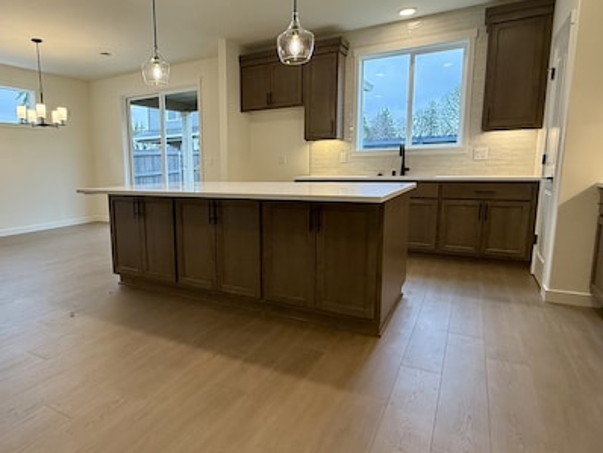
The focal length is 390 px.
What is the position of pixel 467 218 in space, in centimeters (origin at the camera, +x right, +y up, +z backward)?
(169, 9, -457)

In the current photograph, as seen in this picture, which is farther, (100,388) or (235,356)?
(235,356)

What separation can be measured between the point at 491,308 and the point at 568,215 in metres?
0.90

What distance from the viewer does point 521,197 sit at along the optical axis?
436 cm

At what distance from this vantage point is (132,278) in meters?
3.40

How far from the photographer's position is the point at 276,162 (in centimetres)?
581

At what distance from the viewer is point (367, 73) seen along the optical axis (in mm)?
5315

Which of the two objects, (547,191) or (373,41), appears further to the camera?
(373,41)

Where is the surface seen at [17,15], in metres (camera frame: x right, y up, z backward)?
(-3.16, 2.35, -3.78)

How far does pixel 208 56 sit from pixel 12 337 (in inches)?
198

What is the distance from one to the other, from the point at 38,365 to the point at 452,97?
4985 millimetres

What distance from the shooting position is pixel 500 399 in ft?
6.66

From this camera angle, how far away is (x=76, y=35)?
451cm

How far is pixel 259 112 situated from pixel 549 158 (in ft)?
11.6

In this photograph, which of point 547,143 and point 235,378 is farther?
point 547,143

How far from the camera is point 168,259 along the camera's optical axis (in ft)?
10.3

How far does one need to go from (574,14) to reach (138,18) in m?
4.00

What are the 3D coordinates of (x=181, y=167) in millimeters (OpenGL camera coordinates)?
(-2223, 1073, -6714)

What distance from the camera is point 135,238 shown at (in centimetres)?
330

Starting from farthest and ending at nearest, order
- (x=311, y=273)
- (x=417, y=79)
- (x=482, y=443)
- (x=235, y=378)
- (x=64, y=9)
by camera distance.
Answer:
(x=417, y=79), (x=64, y=9), (x=311, y=273), (x=235, y=378), (x=482, y=443)

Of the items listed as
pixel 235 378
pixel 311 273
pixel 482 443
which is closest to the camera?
pixel 482 443

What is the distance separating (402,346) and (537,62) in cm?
338

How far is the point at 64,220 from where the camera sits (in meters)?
6.67
